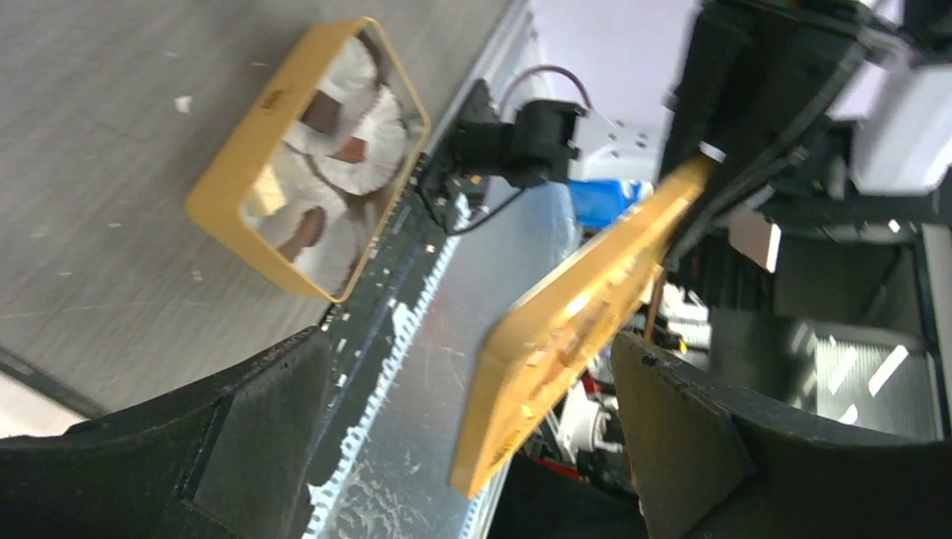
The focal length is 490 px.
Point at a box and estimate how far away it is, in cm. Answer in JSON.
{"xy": [299, 221], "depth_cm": 34.6}
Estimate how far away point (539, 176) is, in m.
0.506
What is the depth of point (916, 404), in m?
3.289
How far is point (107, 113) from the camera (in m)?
0.257
